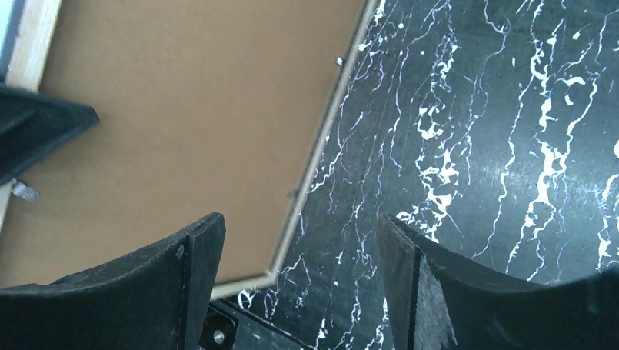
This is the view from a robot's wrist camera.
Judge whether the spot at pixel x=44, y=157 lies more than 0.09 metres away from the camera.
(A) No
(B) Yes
B
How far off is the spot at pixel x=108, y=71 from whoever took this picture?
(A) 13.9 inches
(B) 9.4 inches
B
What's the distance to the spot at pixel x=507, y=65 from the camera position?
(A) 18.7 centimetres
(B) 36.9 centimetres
B
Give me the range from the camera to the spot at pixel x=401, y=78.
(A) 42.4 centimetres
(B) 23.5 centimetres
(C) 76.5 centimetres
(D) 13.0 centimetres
A
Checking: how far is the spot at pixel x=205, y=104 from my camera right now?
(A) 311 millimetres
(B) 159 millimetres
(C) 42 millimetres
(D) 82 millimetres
A
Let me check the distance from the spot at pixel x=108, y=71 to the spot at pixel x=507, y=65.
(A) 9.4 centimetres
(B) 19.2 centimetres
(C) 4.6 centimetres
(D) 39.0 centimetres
D
